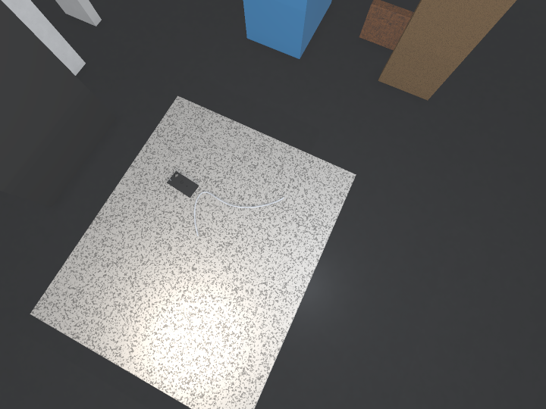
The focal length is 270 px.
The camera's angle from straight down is 15°.
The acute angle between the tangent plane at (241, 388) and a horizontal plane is 0°.
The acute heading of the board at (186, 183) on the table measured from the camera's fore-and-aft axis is 58°.
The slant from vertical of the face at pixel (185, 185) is 88°.
